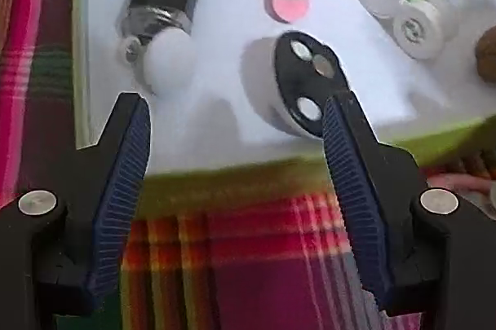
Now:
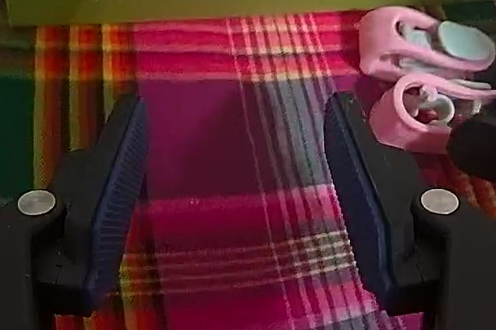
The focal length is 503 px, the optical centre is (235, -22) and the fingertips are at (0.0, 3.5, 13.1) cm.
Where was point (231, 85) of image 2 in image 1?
[298, 262]
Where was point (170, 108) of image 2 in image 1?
[243, 288]
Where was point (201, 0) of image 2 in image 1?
[269, 192]
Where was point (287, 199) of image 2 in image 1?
out of view
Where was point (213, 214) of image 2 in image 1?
out of view
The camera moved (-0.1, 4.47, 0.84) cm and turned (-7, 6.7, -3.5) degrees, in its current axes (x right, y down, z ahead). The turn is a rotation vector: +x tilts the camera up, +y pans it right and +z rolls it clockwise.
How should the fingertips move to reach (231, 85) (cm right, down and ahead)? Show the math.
In image 1: (298, 262)
Lens distortion: too large to triangulate
Depth by eye ≈ 15.4 cm
Right of the camera = (x − centre x) × depth / focal length = (231 − 235) × 15.4 / 503 = -0.1 cm
Down from the camera = (y − centre y) × depth / focal length = (85 − (-22)) × 15.4 / 503 = 3.3 cm
Offset = (right, down, depth) − fingertips = (-0.1, 3.3, 15.4) − (0.0, 3.5, 13.1) = (-0.1, -0.2, 2.3) cm
Between the fingers? no
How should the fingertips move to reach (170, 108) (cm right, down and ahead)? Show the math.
In image 1: (243, 288)
Lens distortion: too large to triangulate
Depth by eye ≈ 14.4 cm
Right of the camera ≈ -1.9 cm
Down from the camera ≈ 3.9 cm
Offset = (right, down, depth) − fingertips = (-1.9, 3.9, 14.4) − (0.0, 3.5, 13.1) = (-1.9, 0.4, 1.3) cm
Between the fingers? maybe
